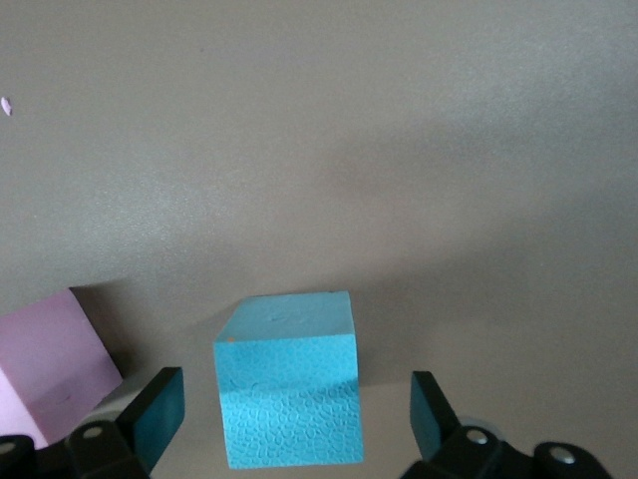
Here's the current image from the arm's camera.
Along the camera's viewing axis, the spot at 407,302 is 21.6 cm out.
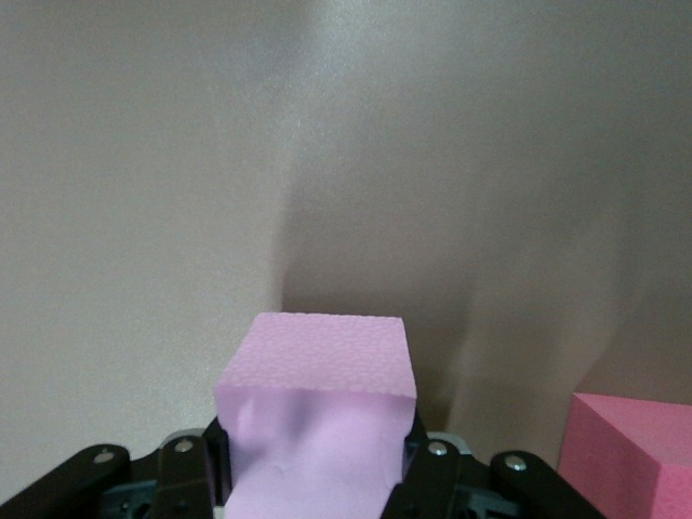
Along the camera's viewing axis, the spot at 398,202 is 18.4 cm out.
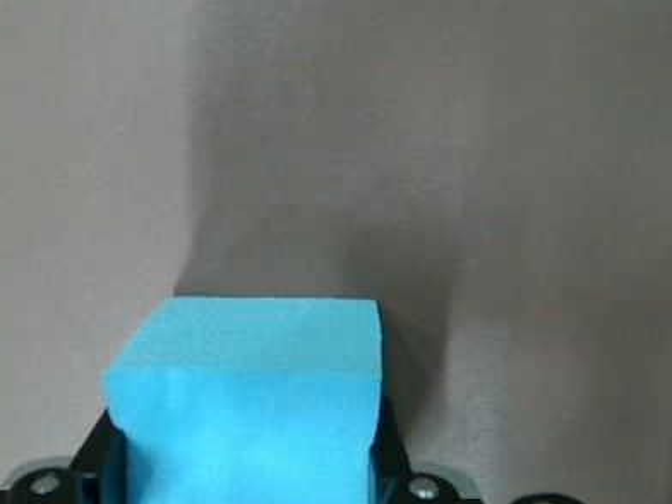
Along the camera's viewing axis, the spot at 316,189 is 17.9 cm out.
